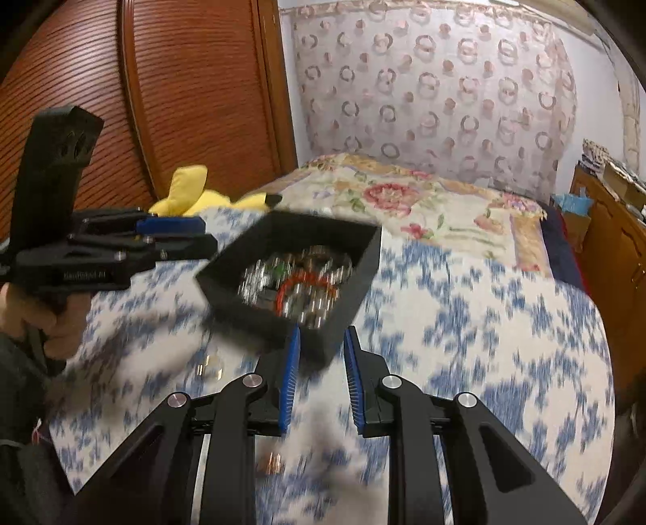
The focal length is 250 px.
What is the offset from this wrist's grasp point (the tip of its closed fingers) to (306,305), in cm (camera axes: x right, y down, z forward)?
(-1.4, -0.8, 8.4)

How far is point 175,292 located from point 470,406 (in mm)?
310

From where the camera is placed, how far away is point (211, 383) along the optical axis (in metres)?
0.18

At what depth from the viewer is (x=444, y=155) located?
162.1cm

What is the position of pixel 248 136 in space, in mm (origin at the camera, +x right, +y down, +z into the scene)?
(-358, -667, 1053)

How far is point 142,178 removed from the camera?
693mm

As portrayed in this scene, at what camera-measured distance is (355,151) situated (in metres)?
1.97

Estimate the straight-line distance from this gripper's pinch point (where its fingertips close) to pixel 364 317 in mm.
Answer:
97

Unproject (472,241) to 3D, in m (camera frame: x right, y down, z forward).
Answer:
(0.517, -0.105, 0.736)

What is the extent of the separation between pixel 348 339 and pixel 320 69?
89.30 inches

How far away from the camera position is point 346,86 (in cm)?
160.7

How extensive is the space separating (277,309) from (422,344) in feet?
0.41

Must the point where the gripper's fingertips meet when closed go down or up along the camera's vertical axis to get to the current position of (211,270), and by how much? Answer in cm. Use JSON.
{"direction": "up", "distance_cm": 3.8}

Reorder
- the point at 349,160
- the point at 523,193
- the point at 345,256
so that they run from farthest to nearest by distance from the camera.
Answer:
1. the point at 523,193
2. the point at 349,160
3. the point at 345,256

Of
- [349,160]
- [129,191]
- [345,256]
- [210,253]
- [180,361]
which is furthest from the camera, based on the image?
[349,160]

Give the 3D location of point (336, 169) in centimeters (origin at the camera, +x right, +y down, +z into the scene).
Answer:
(7.8, -54.0, 122.7)

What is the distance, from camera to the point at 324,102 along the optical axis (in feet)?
5.87

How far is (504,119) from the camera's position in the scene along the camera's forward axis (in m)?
1.17

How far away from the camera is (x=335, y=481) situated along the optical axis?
0.384 feet

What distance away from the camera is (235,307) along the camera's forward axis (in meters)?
0.18

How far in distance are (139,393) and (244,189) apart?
1131mm

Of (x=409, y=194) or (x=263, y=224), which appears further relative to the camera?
(x=409, y=194)

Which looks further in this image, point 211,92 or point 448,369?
point 211,92

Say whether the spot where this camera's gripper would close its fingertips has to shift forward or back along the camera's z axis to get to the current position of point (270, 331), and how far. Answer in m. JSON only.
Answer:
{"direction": "forward", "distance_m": 0.054}

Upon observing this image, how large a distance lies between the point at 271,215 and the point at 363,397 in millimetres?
235

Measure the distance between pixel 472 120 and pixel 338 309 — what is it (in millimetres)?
1964

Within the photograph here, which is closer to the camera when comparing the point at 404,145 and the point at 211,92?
the point at 211,92
